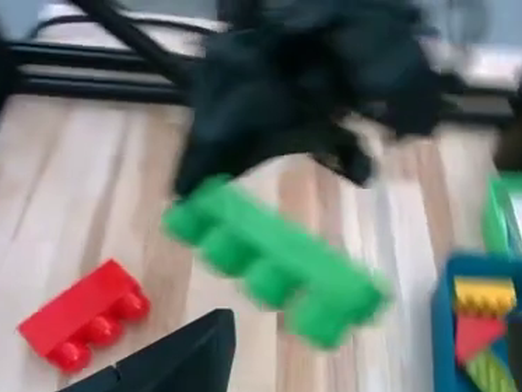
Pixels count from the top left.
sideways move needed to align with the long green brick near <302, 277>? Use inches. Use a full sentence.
The lateral move that lines the hand up with the long green brick near <302, 277> is 0.9 inches left.

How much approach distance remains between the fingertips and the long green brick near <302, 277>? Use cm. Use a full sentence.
Projected onto the approach axis, the distance from the fingertips to the long green brick near <302, 277> comes to 8.1 centimeters.

